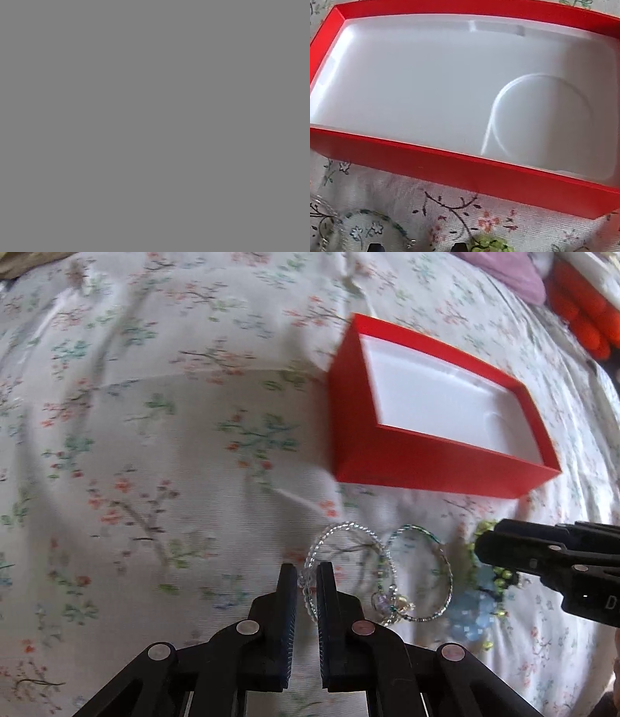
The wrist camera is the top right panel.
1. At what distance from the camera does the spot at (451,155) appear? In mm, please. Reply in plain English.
Looking through the camera, the spot at (451,155) is about 104 mm away.
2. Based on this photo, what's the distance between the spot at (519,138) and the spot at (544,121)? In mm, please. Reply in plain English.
The vector from the spot at (519,138) to the spot at (544,121) has a length of 15 mm.
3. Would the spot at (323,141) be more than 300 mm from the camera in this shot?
No.
